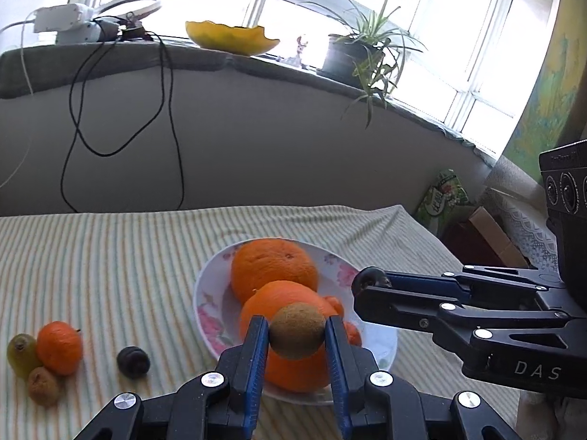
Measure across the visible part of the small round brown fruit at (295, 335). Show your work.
Real span ≈ 2.5 cm
Opposite edges: (293, 359), (299, 302)
Span in pixels = √((299 − 293)² + (359 − 302)²) = 57 px
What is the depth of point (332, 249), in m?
0.37
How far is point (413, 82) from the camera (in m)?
1.46
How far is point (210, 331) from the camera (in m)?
0.19
